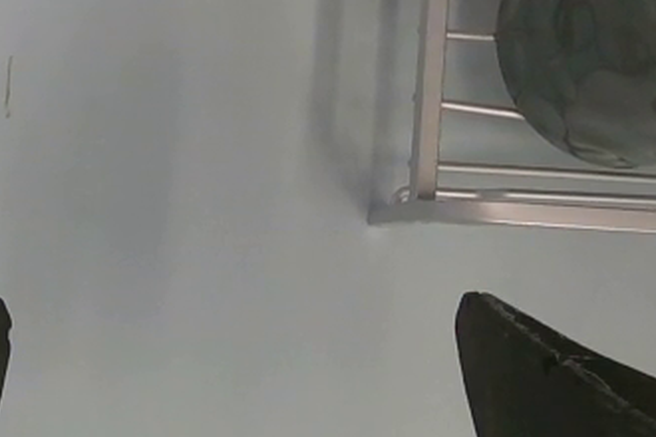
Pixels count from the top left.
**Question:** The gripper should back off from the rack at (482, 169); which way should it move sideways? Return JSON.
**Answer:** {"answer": "left"}

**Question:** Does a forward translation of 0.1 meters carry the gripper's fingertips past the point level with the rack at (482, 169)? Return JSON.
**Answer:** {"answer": false}

